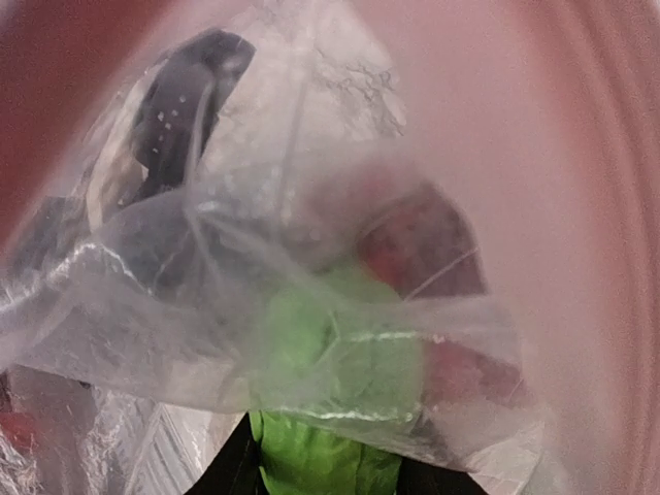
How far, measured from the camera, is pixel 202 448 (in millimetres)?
253

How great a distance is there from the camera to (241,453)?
0.232ft

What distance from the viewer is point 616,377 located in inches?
5.47

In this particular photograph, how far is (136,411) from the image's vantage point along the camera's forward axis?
29.0 centimetres

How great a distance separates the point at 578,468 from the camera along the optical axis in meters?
0.135

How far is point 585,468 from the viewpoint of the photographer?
0.437 feet
